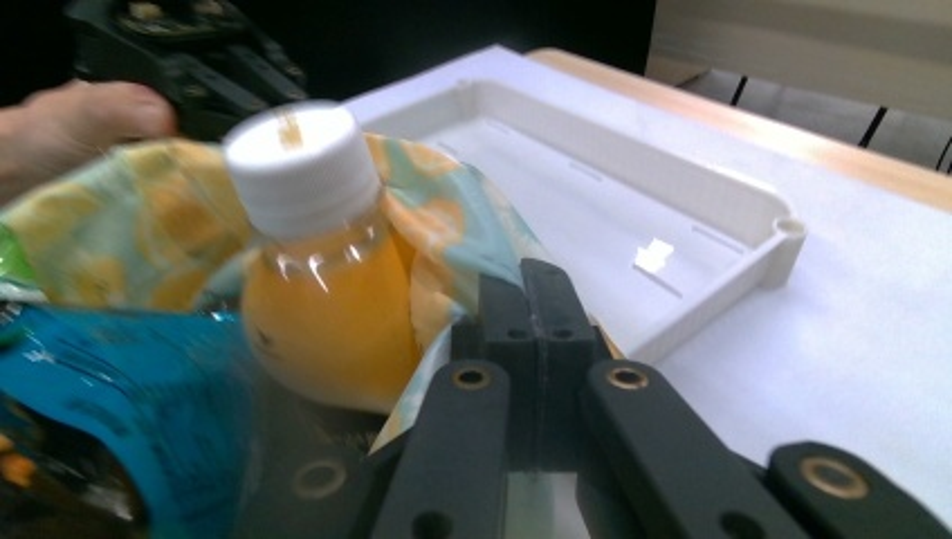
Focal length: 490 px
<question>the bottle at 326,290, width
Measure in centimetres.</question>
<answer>2.9 cm</answer>
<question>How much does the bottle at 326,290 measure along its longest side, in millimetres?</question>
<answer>60 mm</answer>
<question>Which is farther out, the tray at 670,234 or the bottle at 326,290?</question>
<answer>the tray</answer>
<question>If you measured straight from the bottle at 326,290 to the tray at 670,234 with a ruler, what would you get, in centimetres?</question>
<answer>26.8 cm</answer>
